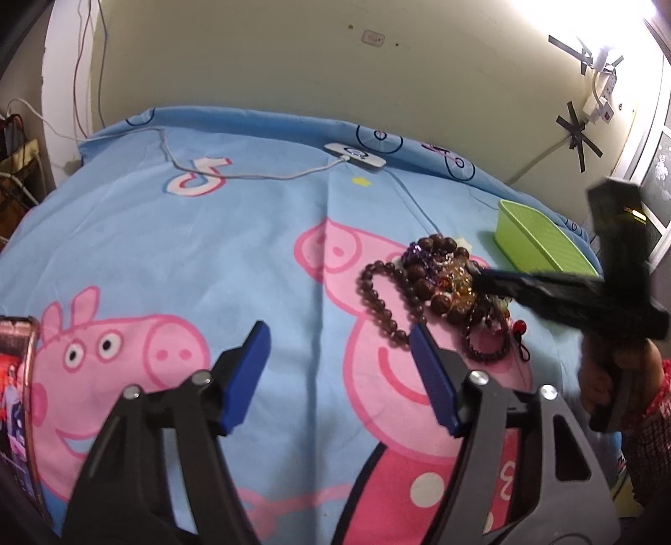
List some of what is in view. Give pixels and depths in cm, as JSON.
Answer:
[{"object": "green basket", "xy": [532, 243], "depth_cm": 24.2}, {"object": "bed", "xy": [251, 235], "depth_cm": 20.9}]

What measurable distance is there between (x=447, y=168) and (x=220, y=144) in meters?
0.375

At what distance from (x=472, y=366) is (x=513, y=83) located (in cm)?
48.8

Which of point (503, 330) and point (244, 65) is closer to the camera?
point (503, 330)

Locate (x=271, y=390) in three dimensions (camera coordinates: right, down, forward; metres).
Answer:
(-0.037, 0.069, 0.128)

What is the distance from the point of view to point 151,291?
5.75 inches

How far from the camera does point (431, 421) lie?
13.3 cm

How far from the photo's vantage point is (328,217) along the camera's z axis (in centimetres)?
24.4

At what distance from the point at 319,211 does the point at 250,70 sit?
293 millimetres

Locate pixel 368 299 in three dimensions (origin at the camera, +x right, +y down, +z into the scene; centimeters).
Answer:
(2.2, 2.6, 19.2)

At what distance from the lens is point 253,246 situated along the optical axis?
20.1cm

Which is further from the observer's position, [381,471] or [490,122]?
[490,122]

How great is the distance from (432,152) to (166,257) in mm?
416

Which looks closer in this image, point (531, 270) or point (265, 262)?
point (265, 262)

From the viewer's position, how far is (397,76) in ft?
1.075

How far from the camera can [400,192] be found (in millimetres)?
337

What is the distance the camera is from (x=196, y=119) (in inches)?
13.40

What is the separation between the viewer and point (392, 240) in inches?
9.93
